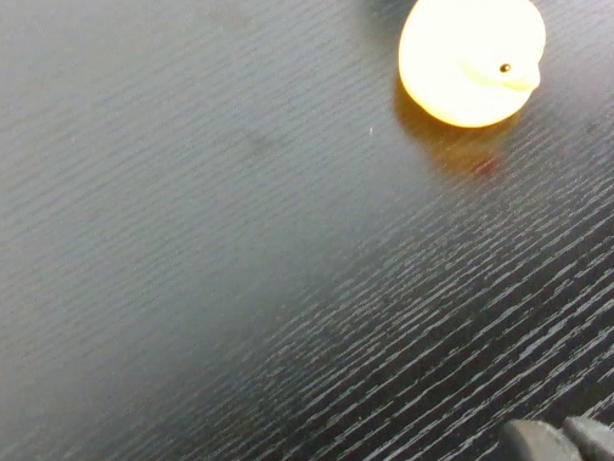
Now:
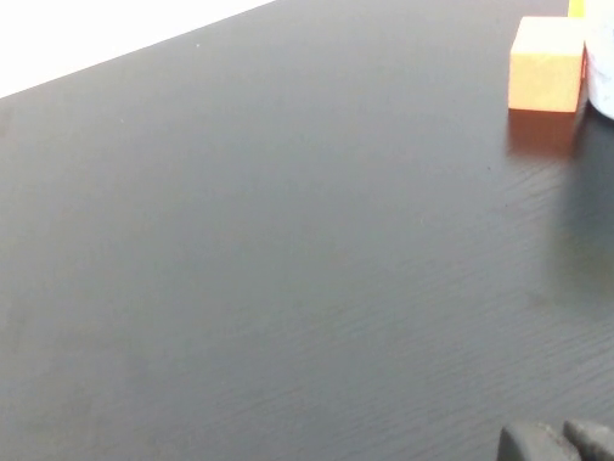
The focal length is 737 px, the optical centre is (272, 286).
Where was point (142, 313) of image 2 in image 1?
out of view
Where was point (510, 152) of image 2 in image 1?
out of view
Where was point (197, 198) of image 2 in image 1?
out of view
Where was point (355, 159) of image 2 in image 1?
out of view
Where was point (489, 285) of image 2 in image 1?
[208, 125]
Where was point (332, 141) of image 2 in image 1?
out of view
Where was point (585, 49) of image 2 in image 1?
out of view
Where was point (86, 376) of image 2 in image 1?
out of view
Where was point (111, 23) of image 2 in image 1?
out of view
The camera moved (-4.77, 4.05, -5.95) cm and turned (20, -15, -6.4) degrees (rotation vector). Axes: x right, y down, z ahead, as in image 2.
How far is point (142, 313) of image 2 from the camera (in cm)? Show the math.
Match in image 1: out of view, so can't triangulate
Depth by eye: about 37.1 cm
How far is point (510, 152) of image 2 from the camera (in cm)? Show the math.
Match in image 1: out of view, so can't triangulate
Depth by eye: about 40.5 cm
